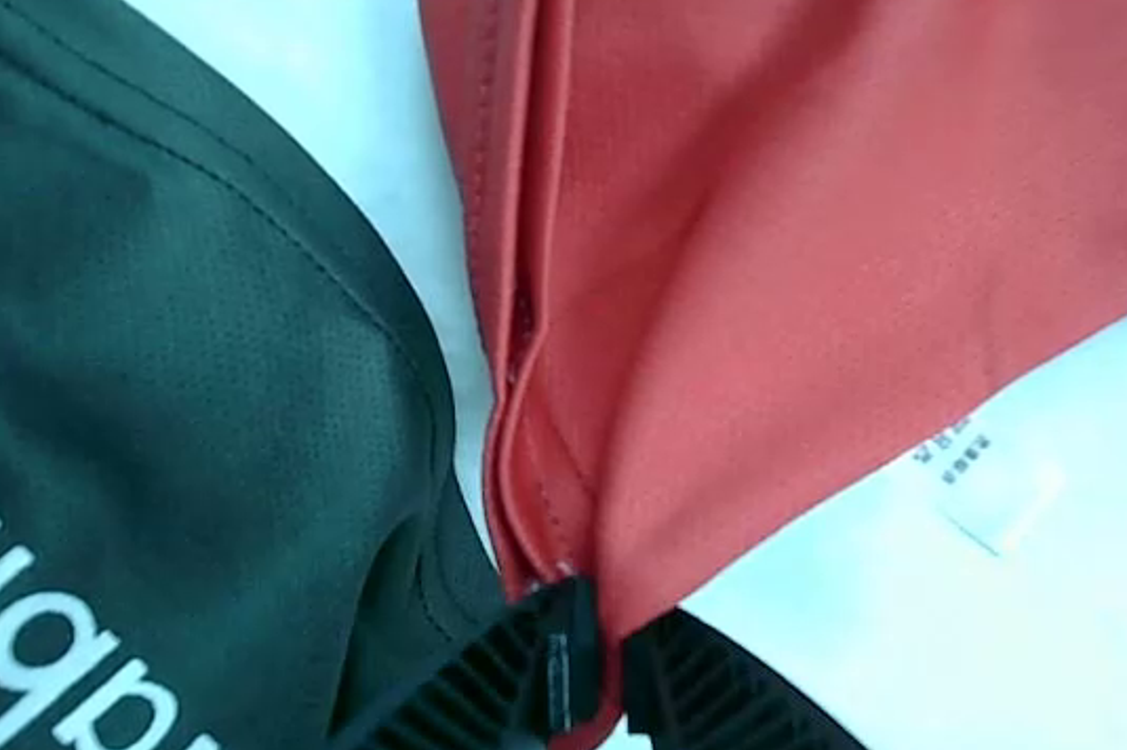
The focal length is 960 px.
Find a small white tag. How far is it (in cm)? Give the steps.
Location: (991, 485)
Endpoints: (948, 519), (1012, 441)
Size in pixels = √((1012 − 948)² + (519 − 441)²) = 101 px
Physical size ≈ 1.7 cm
Distance from the camera = focal length × physical size ÷ size in pixels = 960 × 1.7 ÷ 101 = 16.2 cm
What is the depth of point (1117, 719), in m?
0.17
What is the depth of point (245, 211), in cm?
13.6
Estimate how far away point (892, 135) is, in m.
0.13
